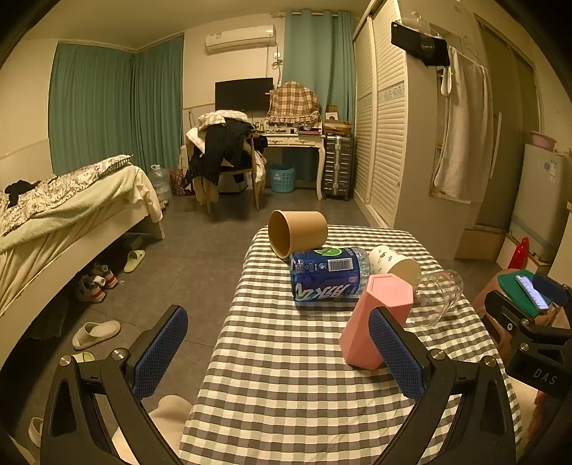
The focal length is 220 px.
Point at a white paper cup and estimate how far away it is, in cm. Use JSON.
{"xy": [384, 260], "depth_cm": 30.3}
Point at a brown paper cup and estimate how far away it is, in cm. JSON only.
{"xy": [292, 231], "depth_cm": 36.9}
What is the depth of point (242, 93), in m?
2.246
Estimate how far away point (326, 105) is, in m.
2.229
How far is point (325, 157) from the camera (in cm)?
216.8
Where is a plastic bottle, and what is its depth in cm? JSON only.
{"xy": [320, 273], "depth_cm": 28.1}
